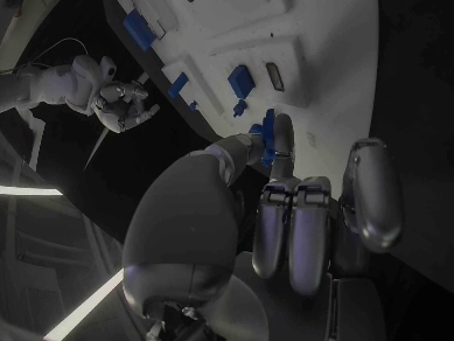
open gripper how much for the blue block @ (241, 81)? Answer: 21 mm.
